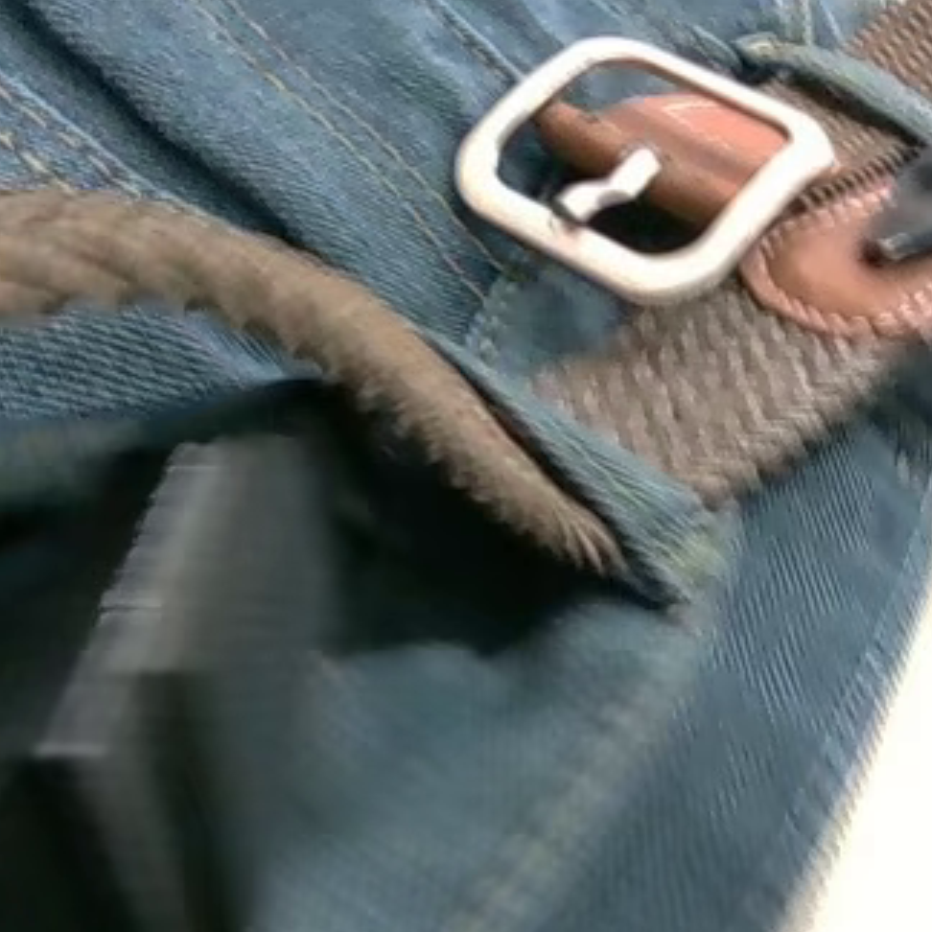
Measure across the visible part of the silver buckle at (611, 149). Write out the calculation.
Actual span ≈ 4.6 cm
Endpoints: (508, 94), (764, 232)
Apparent span = √((764 − 508)² + (232 − 94)²) = 291 px
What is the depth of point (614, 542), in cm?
13.1
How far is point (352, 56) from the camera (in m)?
0.171
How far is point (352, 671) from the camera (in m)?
0.114
